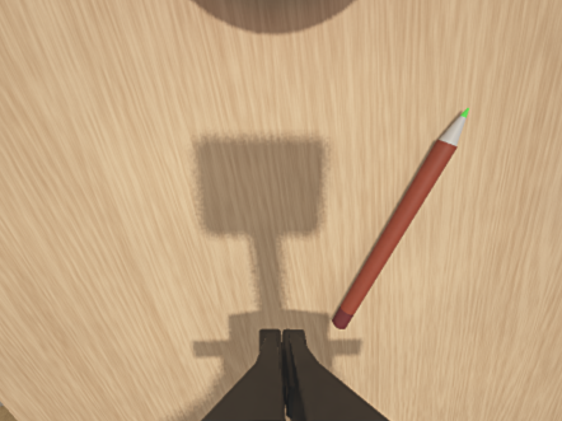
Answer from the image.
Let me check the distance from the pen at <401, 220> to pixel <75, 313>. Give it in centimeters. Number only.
16.1

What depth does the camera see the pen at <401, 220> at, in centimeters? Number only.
13.1

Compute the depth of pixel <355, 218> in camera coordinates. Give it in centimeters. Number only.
13.7

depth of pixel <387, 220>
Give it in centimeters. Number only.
13.9

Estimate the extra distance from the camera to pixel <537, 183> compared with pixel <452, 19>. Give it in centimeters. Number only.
2.7

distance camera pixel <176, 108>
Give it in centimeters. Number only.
11.2

